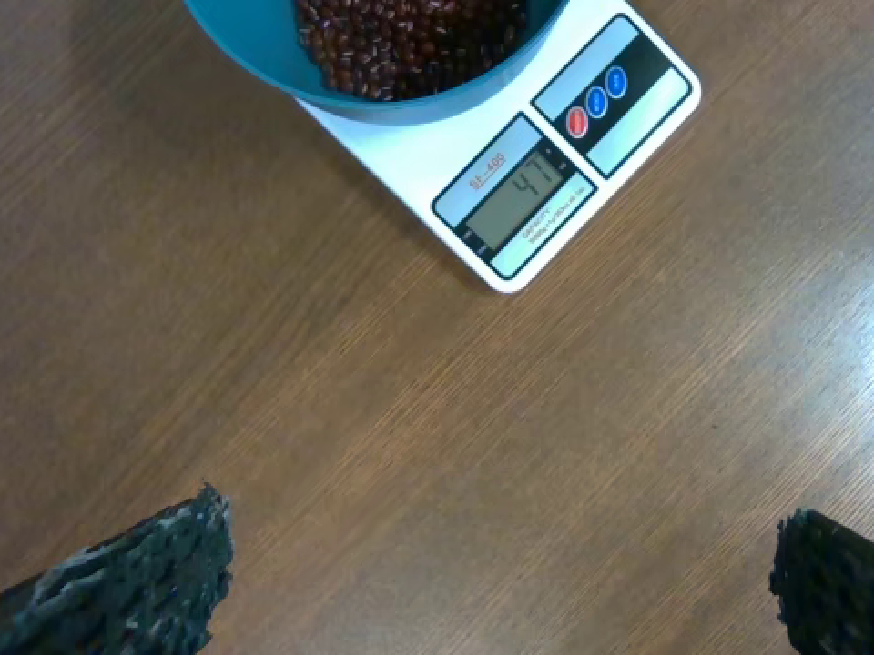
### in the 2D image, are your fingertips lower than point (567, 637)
no

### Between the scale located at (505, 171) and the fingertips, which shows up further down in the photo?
the fingertips

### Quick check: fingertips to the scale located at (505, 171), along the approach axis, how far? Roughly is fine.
23 cm

